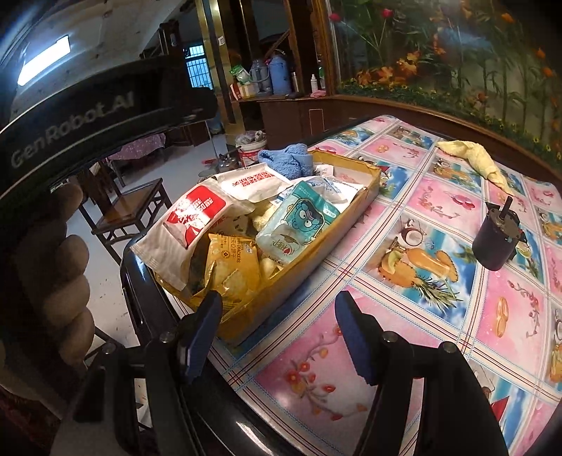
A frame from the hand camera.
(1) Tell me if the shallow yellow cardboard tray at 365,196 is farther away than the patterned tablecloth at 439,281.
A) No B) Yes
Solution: B
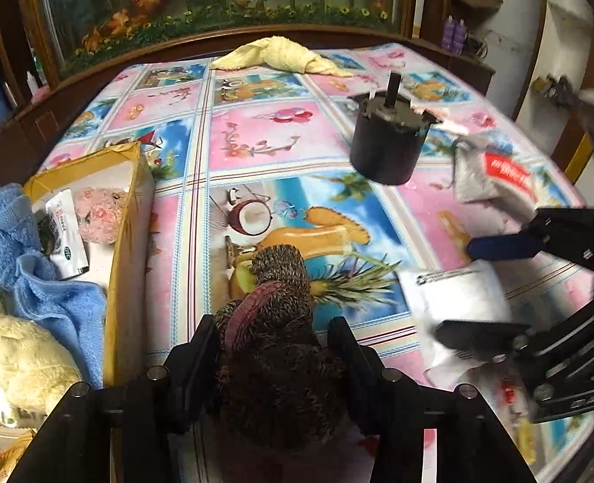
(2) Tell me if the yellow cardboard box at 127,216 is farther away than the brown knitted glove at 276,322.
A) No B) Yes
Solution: B
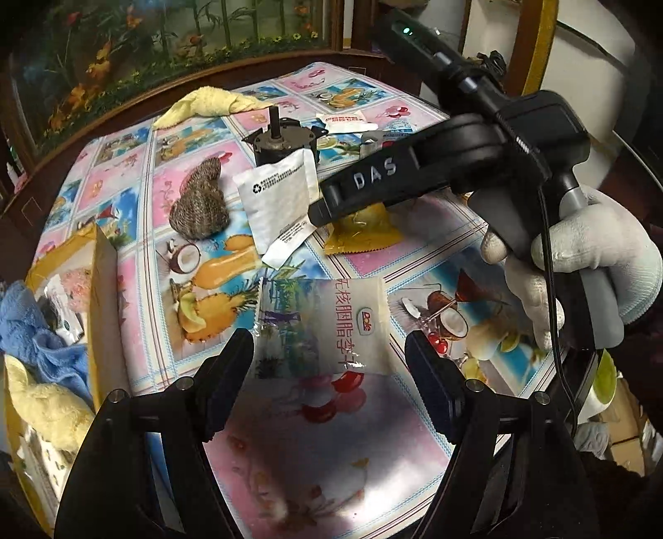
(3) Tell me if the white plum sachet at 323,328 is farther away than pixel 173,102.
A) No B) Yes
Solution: A
